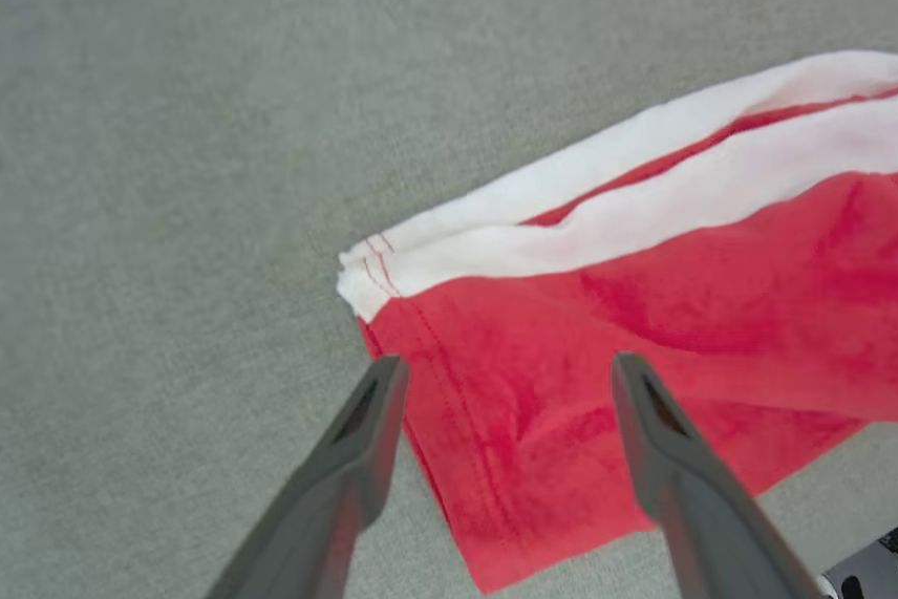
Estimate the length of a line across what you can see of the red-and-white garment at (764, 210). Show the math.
Real size ~ 14.8 cm
Opposite edges: (716, 85), (850, 435)
Apparent size = sqrt((850 - 716)**2 + (435 - 85)**2) = 375 px
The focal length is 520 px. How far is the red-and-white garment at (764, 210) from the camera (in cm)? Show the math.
Depth = focal length * real size / apparent size = 520 * 14.8 / 375 = 20.5 cm
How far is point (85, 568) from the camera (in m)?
0.16
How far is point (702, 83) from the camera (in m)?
0.19
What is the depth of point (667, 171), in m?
0.18
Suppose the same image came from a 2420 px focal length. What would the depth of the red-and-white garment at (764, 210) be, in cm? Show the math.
Depth = focal length * real size / apparent size = 2420 * 14.8 / 375 = 95.5 cm
